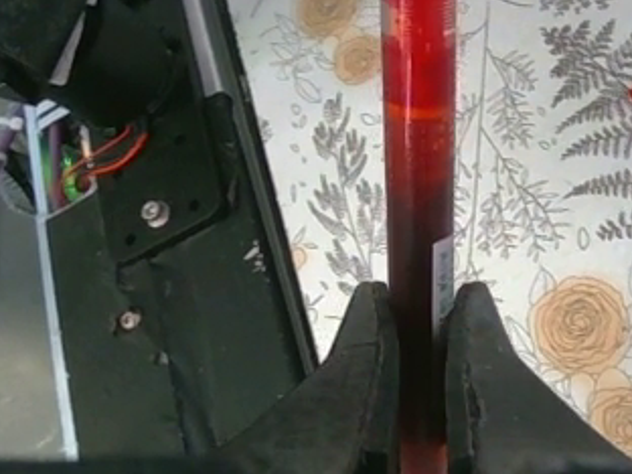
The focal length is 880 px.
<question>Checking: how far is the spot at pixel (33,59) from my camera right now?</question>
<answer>38.6 cm</answer>
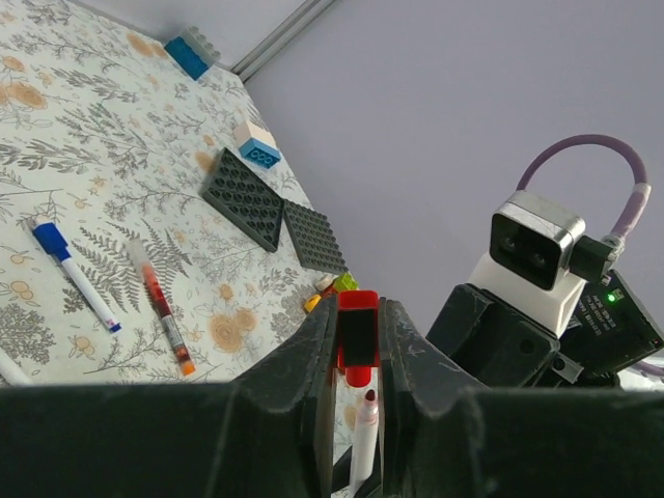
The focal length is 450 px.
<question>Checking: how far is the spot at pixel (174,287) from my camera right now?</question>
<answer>46.8 cm</answer>
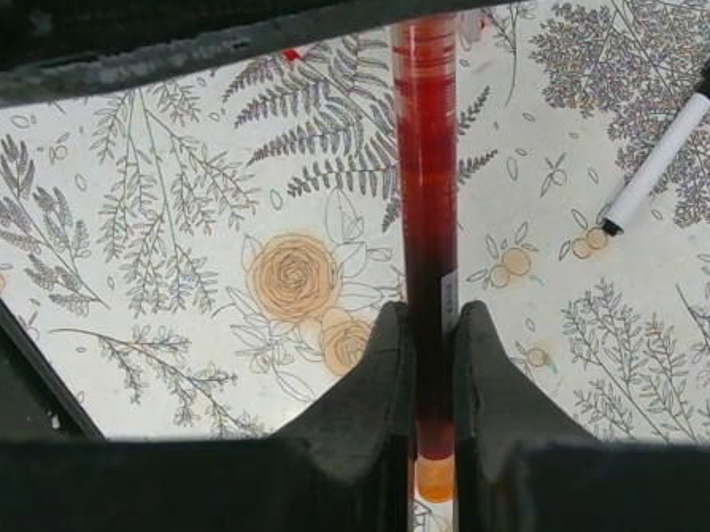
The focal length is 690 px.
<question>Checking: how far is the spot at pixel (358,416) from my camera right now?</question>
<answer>8.6 cm</answer>
